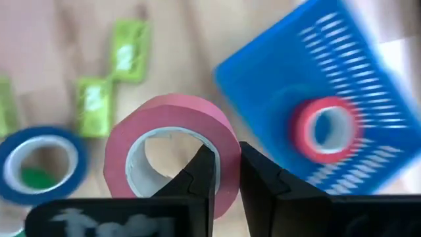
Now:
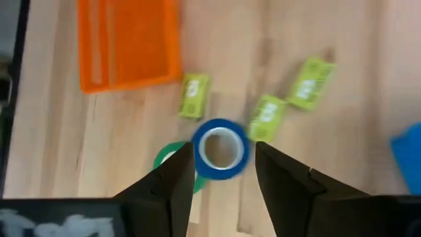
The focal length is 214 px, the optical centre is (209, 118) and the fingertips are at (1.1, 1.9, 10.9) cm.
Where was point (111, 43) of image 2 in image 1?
out of view
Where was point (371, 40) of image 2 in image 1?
out of view
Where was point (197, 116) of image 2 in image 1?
[4, 132]
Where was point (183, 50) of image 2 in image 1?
out of view
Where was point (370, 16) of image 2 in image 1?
out of view
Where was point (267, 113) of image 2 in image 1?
[92, 100]
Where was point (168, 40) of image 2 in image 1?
out of view
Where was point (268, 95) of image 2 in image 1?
[86, 78]
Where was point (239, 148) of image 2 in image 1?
[71, 153]
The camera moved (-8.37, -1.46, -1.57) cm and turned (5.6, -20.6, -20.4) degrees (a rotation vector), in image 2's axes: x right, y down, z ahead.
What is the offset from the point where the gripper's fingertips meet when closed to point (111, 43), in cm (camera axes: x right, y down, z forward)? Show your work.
Same point in image 1: out of view, so can't triangulate
Depth ~ 28.1 cm
Right of the camera ~ -13.0 cm
Down from the camera ~ -10.0 cm
From the fingertips = (right, down, depth) - fingertips = (-13.0, -10.0, 28.1) - (1.1, 1.9, 10.9) = (-14.1, -11.9, 17.2) cm
If I closed now, would that point be between the fingertips? no
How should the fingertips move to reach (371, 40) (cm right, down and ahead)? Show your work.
Same point in image 1: out of view, so can't triangulate
Depth ~ 21.7 cm
Right of the camera ~ 16.7 cm
Down from the camera ~ -8.0 cm
From the fingertips = (right, down, depth) - fingertips = (16.7, -8.0, 21.7) - (1.1, 1.9, 10.9) = (15.6, -9.9, 10.8) cm
If I closed now, would that point be between the fingertips? no
